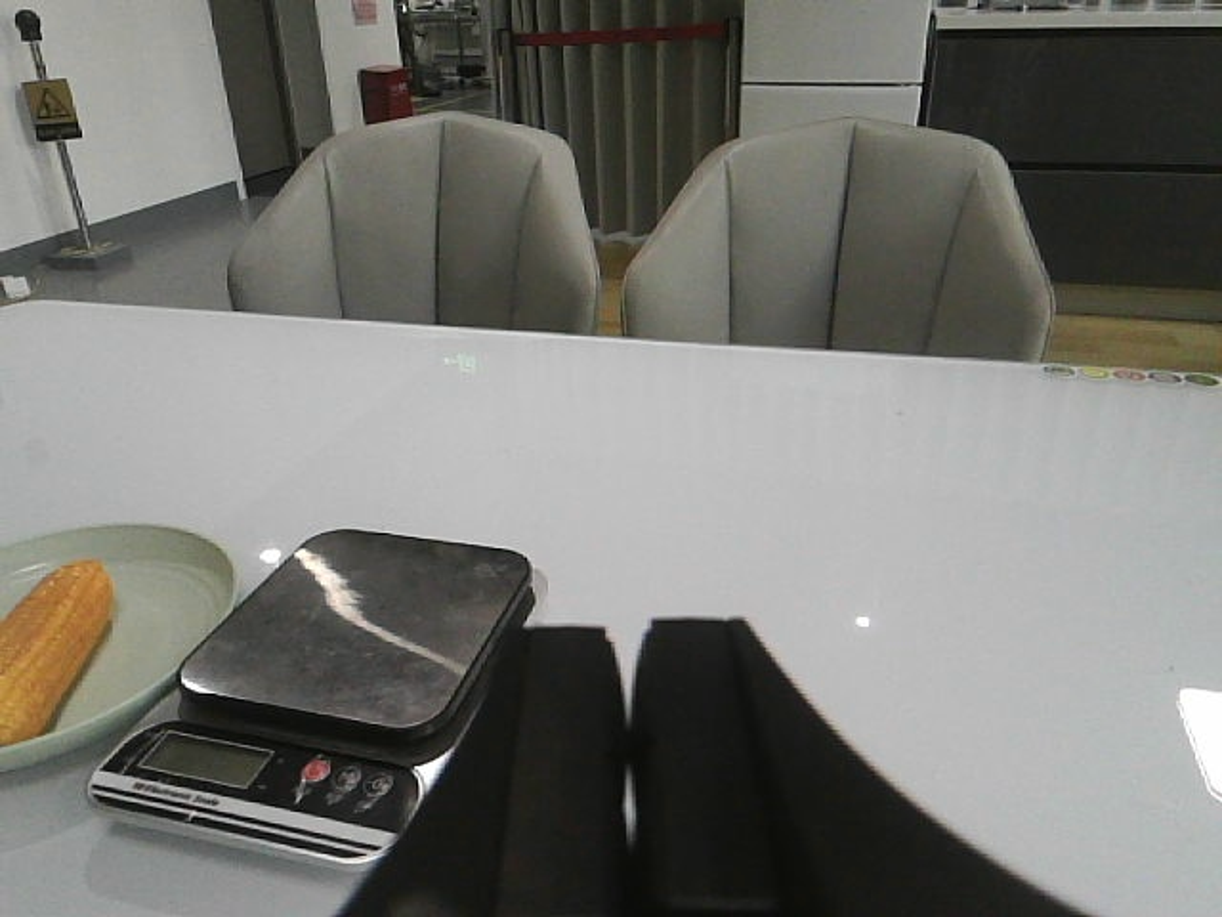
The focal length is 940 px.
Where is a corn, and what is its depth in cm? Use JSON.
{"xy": [52, 631], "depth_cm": 46.9}
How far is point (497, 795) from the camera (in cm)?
7.9
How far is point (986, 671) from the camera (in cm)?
49.3
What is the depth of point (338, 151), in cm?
125.0
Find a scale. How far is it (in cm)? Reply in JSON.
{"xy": [329, 698], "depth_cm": 42.5}
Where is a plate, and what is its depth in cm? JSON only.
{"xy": [176, 583], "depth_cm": 55.3}
